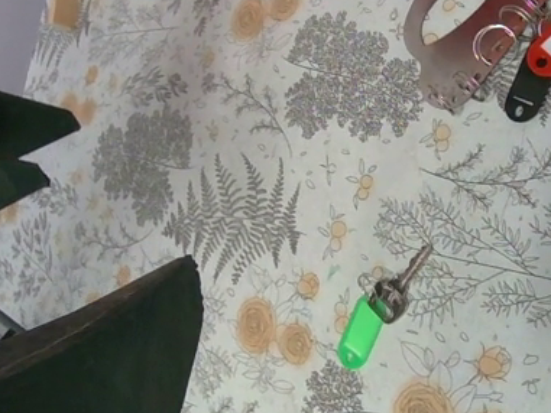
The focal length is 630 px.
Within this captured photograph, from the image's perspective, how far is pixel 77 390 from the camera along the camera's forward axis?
0.095 meters

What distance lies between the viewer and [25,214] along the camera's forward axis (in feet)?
2.403

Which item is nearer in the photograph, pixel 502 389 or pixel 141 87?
pixel 502 389

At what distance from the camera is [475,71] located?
345 millimetres

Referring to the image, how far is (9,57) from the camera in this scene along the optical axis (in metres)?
0.799

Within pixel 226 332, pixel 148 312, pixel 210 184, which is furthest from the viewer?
pixel 210 184

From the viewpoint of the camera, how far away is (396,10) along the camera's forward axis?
15.46 inches

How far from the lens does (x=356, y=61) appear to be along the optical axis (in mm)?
414

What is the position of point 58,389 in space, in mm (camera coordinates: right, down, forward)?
(-28, 25, 90)

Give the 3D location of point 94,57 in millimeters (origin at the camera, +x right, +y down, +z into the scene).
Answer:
(-179, -152, 668)

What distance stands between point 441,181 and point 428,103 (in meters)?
0.050

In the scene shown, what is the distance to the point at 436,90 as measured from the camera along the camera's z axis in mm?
364

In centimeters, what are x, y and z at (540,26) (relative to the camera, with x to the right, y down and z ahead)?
(14.3, -9.8, 31.9)

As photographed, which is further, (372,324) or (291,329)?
(291,329)

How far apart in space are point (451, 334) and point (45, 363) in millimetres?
283

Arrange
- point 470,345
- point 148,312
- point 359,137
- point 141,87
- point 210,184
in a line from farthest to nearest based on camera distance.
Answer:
point 141,87 > point 210,184 > point 359,137 > point 470,345 > point 148,312

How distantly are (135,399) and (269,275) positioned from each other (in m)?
0.333

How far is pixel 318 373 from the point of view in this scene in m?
0.403

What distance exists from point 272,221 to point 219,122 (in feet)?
0.348

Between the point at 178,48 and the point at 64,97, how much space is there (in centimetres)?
19.8

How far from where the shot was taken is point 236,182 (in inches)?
19.08

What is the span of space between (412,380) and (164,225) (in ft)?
0.884

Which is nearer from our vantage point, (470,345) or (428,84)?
(470,345)
